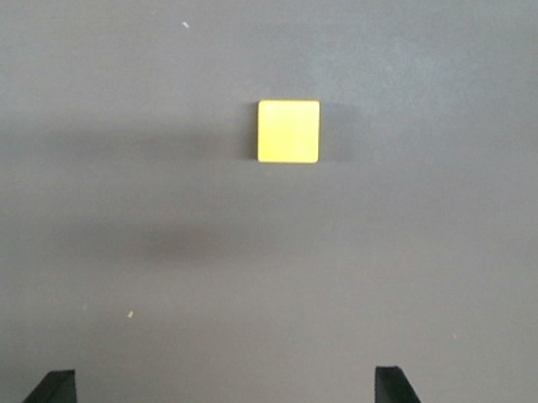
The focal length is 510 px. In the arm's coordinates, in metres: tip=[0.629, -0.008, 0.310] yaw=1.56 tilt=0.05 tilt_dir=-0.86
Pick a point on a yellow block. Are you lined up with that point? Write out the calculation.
Yellow block: at (289, 122)
Going straight down, the gripper lands at: (258, 206)
Gap right in the picture ≈ 0.029 m
Gap up in the picture ≈ 0.078 m
Picture right, in the arm's axes = (cos(yaw), sin(yaw)) = (cos(1.56), sin(1.56)) = (0.011, 1.000)
Picture up, in the arm's axes = (-sin(yaw), cos(yaw)) = (-1.000, 0.011)
Move = gap right × picture right + gap up × picture up = 0.029 × (0.011, 1.000) + 0.078 × (-1.000, 0.011) = (-0.078, 0.030) m
New position = tip + move = (0.629, -0.008) + (-0.078, 0.030) = (0.551, 0.022) m
Distance to move = √((-0.078)² + 0.030²) = 0.084 m
Lined up (within 0.02 m)? 0.084 ≥ 0.02, so no
